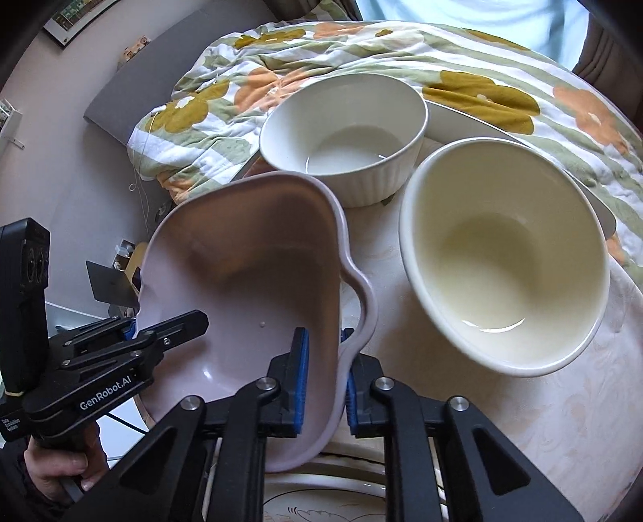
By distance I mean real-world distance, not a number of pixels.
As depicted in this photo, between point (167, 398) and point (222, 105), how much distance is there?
0.716 metres

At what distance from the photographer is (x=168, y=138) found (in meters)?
0.516

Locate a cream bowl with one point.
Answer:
(506, 256)

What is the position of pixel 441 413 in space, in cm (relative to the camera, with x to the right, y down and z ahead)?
(3.8, 4.5, 6.4)

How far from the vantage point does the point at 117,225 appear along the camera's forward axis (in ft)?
2.527

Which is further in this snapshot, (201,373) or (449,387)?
(201,373)

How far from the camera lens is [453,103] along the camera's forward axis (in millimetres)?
350

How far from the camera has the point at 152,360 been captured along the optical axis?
4.23 inches

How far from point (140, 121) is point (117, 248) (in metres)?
0.568

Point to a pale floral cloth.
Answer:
(522, 421)

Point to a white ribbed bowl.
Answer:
[345, 133]

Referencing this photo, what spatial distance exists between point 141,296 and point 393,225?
0.176 meters

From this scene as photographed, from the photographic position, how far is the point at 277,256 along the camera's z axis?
6.94 inches

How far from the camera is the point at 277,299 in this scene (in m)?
0.166

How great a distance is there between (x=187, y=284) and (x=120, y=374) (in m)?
0.098

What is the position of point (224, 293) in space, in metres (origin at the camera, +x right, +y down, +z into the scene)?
(-0.076, 0.015, 0.183)

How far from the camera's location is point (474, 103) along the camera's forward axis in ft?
1.095

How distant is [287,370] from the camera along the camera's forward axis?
85mm

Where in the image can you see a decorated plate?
(322, 497)

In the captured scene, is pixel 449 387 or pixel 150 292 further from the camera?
pixel 150 292

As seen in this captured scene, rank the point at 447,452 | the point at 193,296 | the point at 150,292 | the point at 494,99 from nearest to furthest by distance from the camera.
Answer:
the point at 447,452, the point at 150,292, the point at 193,296, the point at 494,99
